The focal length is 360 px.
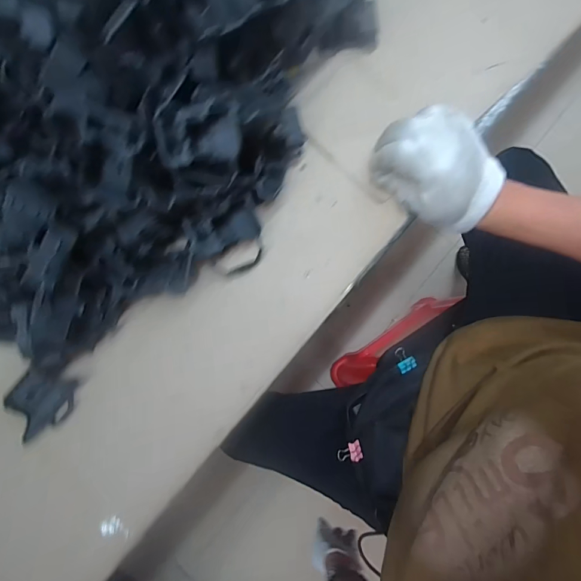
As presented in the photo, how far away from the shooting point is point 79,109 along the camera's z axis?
0.269m

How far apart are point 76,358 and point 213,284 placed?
0.473 ft

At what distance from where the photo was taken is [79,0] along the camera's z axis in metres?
0.275

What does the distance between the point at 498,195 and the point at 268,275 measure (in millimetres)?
250

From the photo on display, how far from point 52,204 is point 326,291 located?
0.895 feet

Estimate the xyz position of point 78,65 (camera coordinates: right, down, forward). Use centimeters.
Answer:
(-16.5, -17.5, 27.9)

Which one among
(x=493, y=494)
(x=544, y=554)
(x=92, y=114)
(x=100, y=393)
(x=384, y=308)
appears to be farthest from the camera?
(x=384, y=308)

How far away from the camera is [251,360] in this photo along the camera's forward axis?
0.356 metres

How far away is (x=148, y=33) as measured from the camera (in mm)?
298

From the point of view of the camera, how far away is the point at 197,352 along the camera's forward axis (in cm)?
35.4

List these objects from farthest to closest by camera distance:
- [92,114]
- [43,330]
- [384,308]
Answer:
[384,308], [43,330], [92,114]

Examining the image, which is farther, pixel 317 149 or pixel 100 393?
pixel 317 149

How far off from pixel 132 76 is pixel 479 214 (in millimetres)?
354

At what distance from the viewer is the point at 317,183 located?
399mm

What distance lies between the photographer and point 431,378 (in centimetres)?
38.7

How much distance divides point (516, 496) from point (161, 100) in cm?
40.3

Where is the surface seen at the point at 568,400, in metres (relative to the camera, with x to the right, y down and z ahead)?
(0.169, 0.067, 0.218)

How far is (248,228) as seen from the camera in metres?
0.378

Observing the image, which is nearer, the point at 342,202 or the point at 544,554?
the point at 544,554

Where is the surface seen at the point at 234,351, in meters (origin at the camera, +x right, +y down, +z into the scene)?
(-0.056, 0.061, 0.358)

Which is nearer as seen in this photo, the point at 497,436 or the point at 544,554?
the point at 544,554

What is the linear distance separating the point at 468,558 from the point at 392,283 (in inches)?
35.63

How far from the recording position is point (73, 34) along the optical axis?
273mm
